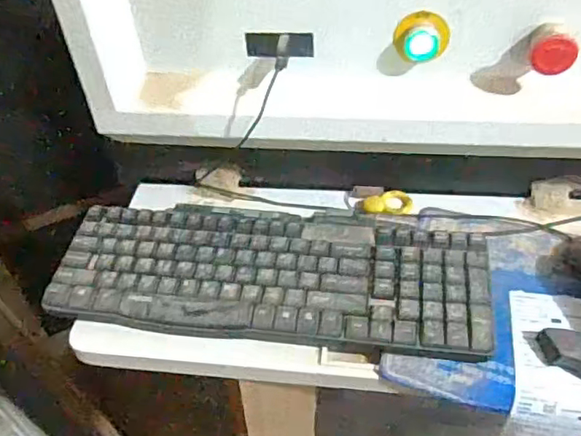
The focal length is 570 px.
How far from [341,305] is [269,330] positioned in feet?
0.213

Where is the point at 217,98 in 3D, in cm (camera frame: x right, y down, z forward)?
(-6.8, -11.2, 53.4)

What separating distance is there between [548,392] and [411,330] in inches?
4.63

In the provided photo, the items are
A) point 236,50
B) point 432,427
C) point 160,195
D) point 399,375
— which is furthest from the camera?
point 432,427

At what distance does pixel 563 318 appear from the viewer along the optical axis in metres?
0.488

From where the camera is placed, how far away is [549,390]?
456 millimetres

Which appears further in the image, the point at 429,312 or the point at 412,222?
the point at 412,222

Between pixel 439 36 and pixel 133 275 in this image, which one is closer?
pixel 439 36

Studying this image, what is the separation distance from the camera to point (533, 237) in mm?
550

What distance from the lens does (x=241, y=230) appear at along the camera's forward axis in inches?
21.62

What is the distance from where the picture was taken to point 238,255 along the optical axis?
530mm

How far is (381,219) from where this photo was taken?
567 millimetres

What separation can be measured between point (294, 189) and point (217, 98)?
5.44 inches

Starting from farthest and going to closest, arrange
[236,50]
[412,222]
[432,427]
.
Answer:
[432,427], [412,222], [236,50]

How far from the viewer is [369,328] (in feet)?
1.542

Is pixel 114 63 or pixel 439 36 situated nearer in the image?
pixel 439 36

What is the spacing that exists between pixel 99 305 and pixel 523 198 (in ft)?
1.413

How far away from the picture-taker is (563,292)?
510mm

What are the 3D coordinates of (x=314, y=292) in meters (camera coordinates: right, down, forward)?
(0.021, 0.064, 0.495)

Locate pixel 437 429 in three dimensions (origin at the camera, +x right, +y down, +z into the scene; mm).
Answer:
(259, 374, 1006)

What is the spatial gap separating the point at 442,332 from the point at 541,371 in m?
0.087

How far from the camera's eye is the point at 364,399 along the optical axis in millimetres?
1061

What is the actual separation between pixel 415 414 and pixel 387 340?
63.5 centimetres
